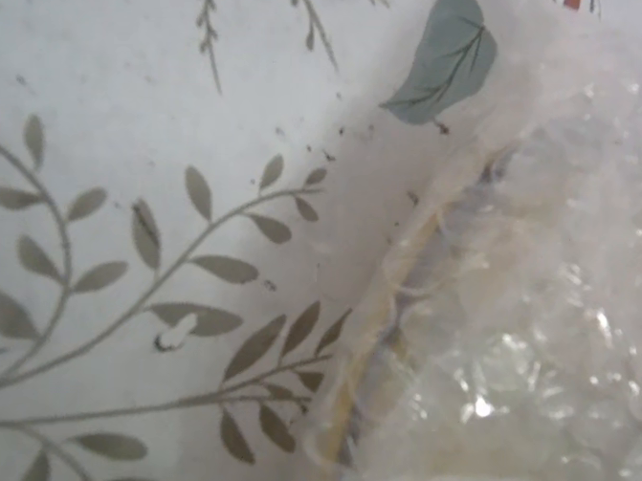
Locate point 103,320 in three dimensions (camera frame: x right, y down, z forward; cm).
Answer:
(-2.7, 1.0, 8.0)

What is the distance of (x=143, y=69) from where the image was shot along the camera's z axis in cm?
8.7

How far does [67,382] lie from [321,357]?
0.037 m

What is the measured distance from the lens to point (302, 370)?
0.095 m

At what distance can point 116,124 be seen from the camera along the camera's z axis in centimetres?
8.4

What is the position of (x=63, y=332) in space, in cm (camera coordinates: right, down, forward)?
(-3.1, 1.1, 7.7)

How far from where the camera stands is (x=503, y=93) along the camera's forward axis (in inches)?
5.02

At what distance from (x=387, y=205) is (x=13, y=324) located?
5.9 cm

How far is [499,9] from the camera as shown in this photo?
0.427ft

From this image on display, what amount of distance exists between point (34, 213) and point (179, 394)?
0.090 feet

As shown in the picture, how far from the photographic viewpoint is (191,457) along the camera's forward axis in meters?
0.084

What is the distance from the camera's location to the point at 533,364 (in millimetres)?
103

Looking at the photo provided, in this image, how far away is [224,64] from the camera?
3.68 inches

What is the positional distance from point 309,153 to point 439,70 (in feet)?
0.110

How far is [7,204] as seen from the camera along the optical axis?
0.247 ft

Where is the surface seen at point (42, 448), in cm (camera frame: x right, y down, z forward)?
(-3.3, 2.3, 7.4)
